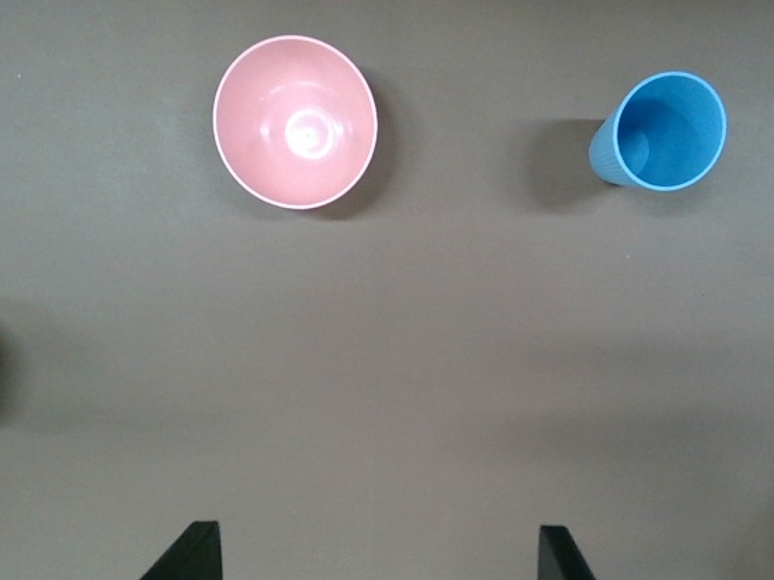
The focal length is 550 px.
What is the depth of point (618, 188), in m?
0.502
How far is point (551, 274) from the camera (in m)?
0.518
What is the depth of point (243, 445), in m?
0.555
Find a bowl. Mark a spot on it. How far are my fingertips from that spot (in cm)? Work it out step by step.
Where the fingertips would meet: at (384, 537), depth ≈ 16.4 cm
Bowl: at (294, 101), depth ≈ 47.8 cm
Forward = object depth − fingertip depth = 47.8 − 16.4 = 31.4 cm
Right of the fingertips ≈ -10.1 cm
Down from the fingertips ≈ -27.0 cm
Distance = √(forward² + right² + down²) = √(31.4² + (-10.1)² + (-27.0)²) = 42.6 cm
